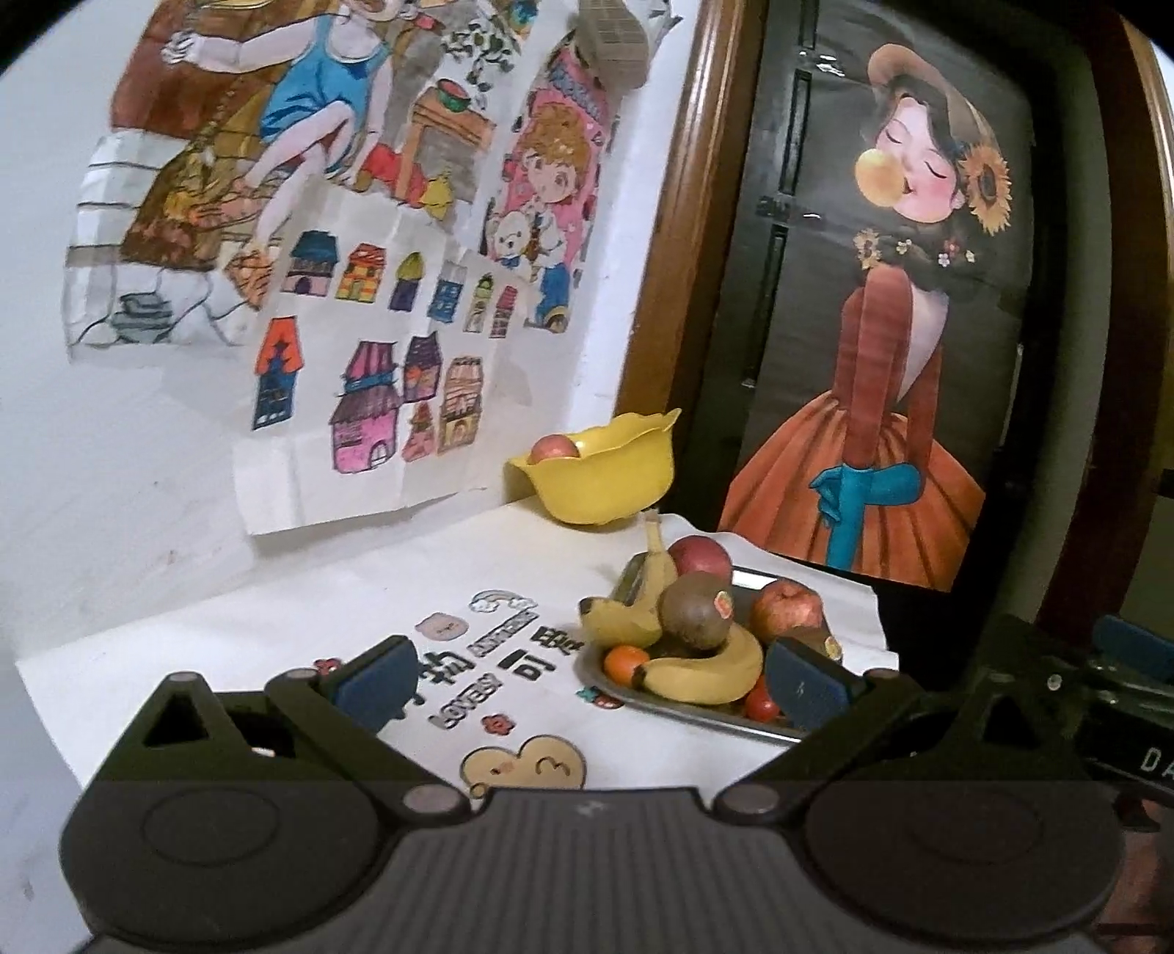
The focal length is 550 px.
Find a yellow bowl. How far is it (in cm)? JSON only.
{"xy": [621, 472], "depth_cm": 61.7}
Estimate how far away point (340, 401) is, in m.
0.403
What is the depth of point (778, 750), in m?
0.316
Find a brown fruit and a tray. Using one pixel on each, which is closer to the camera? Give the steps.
Brown fruit: pixel (695, 604), depth ≈ 39.4 cm
Tray: pixel (596, 677), depth ≈ 34.5 cm
Compare the depths: 34.5 < 39.4
Closer to the camera: tray
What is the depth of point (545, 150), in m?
0.540
